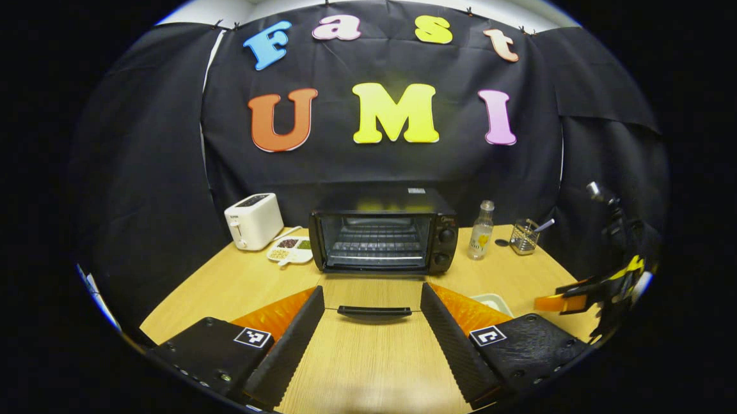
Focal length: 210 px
Between the surface at (258, 231) and the open oven at pixel (384, 237), the distance is 38.6 cm.
The Euclidean distance from the surface at (270, 283) to the surface at (382, 174) measures 54.5 cm.
From the lens, the surface at (303, 272) is about 48.0 cm away.
Between the surface at (297, 193) and the surface at (258, 231), the one that comes first in depth is the surface at (258, 231).
